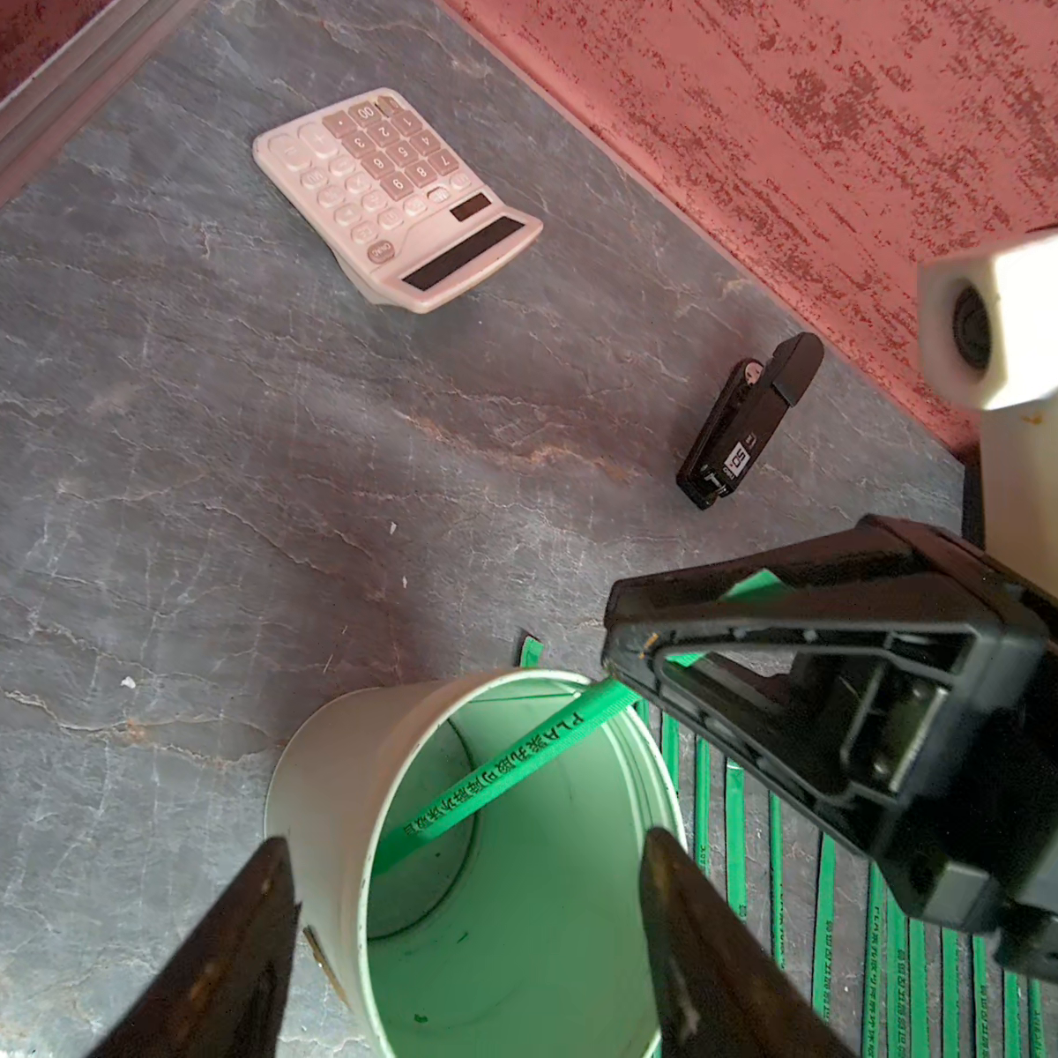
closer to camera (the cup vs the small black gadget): The cup.
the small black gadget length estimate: 15.0 centimeters.
